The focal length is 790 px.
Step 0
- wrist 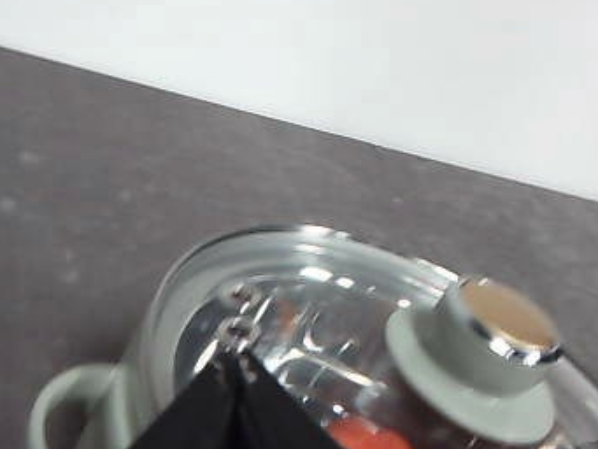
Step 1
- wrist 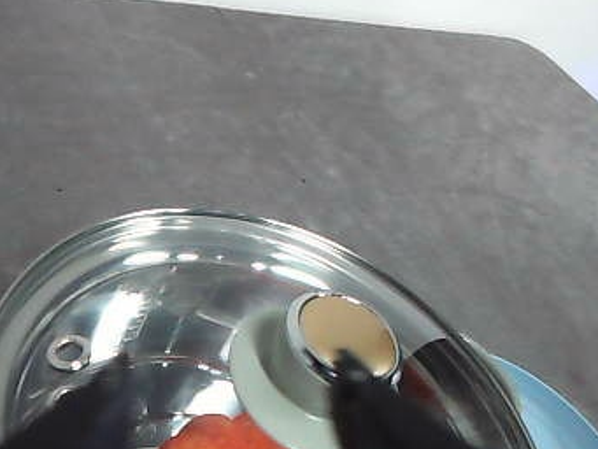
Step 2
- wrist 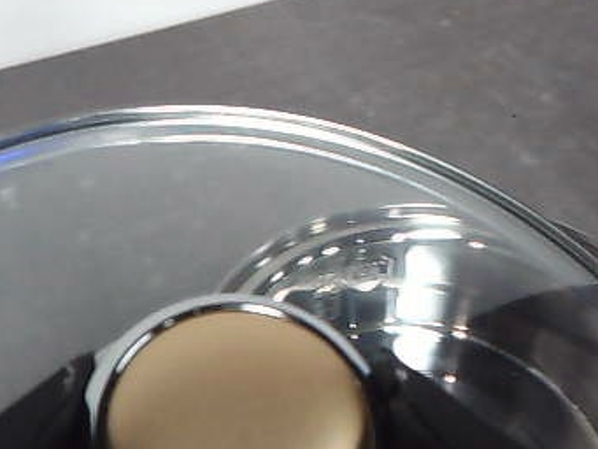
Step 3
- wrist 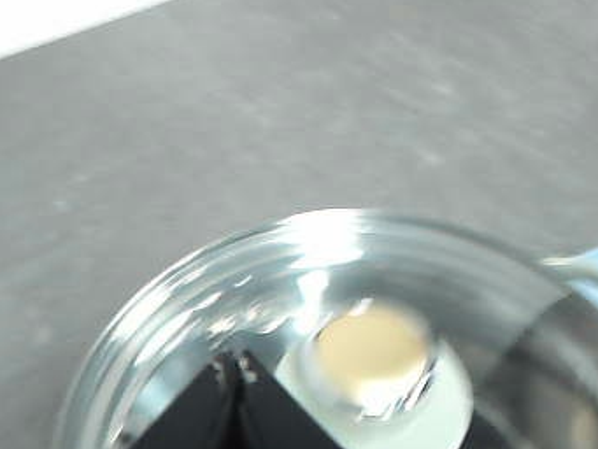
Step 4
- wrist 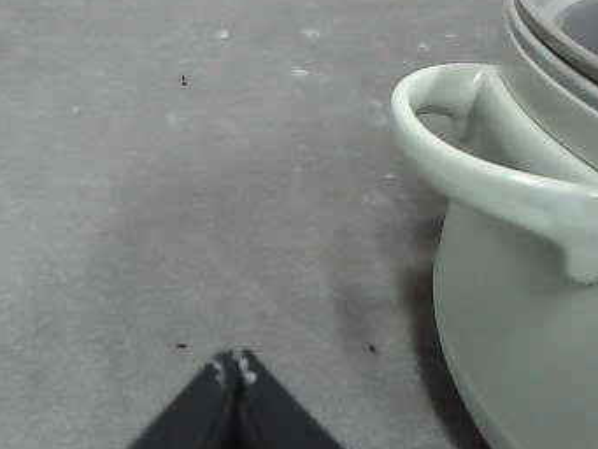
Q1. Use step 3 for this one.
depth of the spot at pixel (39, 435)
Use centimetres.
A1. 47.1 centimetres.

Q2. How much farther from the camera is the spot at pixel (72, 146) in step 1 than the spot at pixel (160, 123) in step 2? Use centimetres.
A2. 41.3 centimetres.

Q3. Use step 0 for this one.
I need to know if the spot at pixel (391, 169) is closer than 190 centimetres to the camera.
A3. Yes.

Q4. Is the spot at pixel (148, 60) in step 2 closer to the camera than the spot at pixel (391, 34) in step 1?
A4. Yes.

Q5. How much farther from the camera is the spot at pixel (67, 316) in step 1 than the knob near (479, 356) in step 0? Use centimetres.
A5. 4.4 centimetres.

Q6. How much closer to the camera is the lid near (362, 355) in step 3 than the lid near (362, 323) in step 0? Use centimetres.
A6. 14.5 centimetres.

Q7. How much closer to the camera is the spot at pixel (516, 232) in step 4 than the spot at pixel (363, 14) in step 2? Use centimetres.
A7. 61.6 centimetres.

